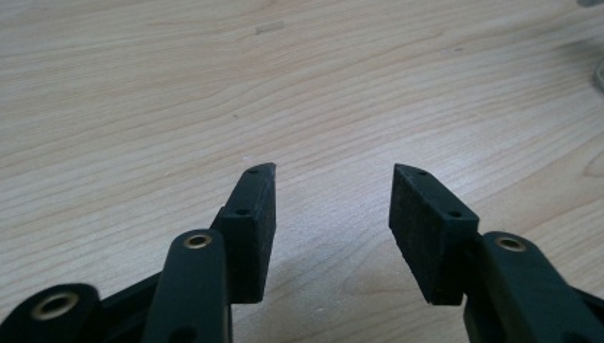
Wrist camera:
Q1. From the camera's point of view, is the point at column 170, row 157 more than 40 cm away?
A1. no

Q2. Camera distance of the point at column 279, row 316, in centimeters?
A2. ~18.5 cm

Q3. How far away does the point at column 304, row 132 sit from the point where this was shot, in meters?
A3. ~0.285 m

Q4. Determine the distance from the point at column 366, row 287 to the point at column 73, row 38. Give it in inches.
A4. ~14.1 in

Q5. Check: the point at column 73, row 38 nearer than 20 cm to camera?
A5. no

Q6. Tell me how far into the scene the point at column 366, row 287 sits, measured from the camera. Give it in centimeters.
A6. ~20.2 cm

